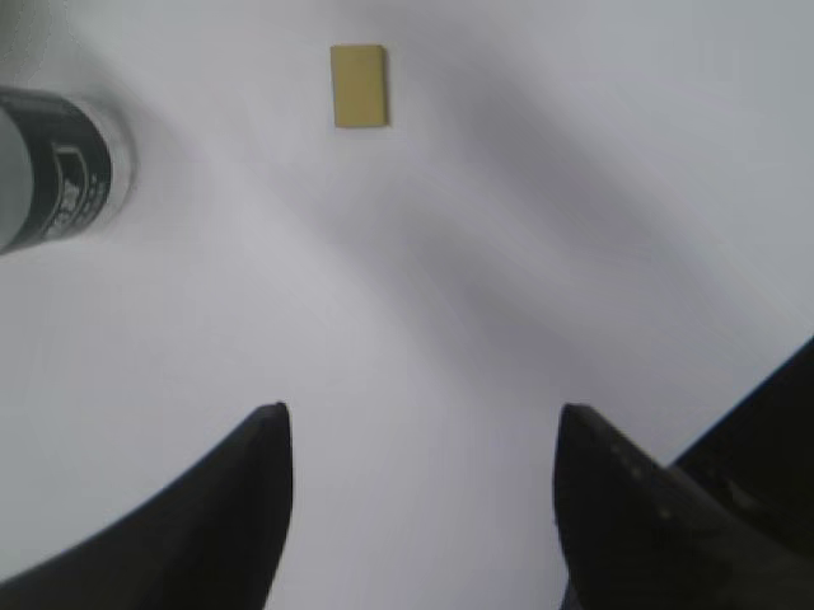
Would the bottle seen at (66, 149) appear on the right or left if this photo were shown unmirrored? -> left
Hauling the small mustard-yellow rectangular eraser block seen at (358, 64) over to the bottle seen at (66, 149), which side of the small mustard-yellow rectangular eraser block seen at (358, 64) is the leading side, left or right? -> left
